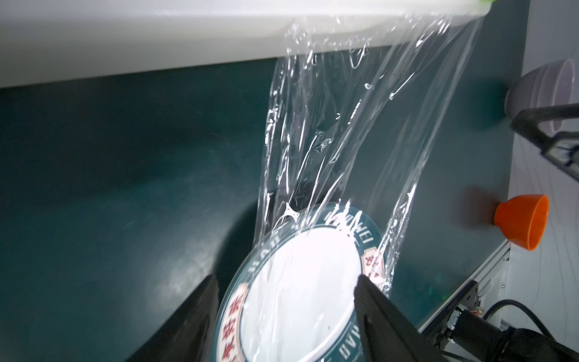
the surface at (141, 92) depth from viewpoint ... 12.4 centimetres.
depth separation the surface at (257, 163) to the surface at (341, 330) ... 6.8 centimetres.
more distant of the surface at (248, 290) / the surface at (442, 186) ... The surface at (442, 186).
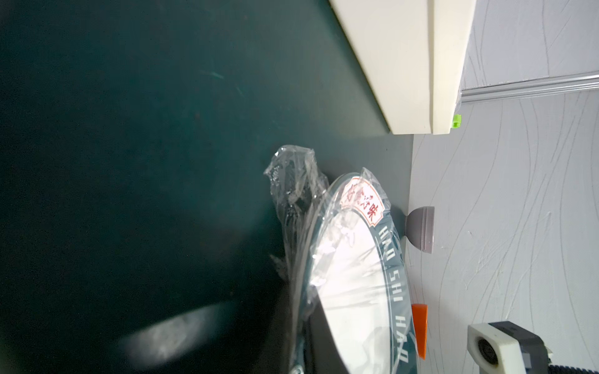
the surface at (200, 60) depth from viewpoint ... 6.1 centimetres.
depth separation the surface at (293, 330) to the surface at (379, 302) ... 10.4 centimetres.
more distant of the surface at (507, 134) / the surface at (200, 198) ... The surface at (507, 134).
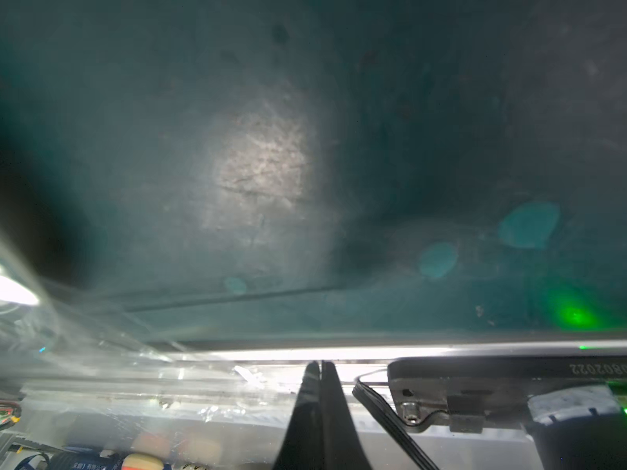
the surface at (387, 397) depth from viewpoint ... 14.1 centimetres.
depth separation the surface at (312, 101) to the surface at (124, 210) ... 2.5 centimetres.
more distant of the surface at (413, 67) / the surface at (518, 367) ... The surface at (518, 367).
